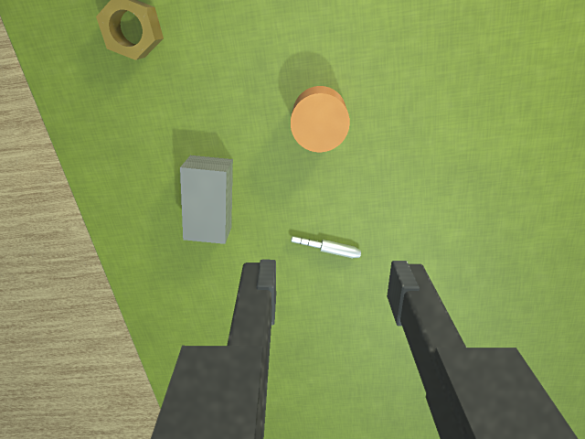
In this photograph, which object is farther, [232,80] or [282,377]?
[282,377]

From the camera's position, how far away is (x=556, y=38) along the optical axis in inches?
12.30

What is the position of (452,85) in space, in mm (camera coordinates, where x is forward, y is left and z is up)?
(331, -129, 108)

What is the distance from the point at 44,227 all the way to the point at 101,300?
0.320m

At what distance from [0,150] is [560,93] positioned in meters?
1.408

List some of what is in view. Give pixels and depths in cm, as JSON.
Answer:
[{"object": "plug", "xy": [329, 247], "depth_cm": 39.3}, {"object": "cylinder", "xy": [319, 119], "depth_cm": 31.5}, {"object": "block", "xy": [207, 198], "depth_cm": 35.2}, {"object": "nut", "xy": [116, 35], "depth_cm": 31.4}]

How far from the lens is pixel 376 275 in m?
0.418

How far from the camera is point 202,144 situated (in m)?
0.363

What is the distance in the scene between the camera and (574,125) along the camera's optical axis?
0.341 m

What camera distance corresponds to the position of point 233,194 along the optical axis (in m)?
0.384

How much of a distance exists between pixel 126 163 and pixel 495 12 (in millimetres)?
328

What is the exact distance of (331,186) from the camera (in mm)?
376

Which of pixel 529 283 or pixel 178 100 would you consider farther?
pixel 529 283

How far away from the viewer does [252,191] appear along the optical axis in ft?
1.253

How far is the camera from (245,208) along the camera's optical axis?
15.37 inches

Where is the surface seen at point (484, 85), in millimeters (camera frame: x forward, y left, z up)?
(330, -155, 108)

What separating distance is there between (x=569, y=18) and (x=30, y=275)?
5.324 ft

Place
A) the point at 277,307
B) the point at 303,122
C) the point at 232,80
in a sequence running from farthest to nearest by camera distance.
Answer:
the point at 277,307 > the point at 232,80 > the point at 303,122
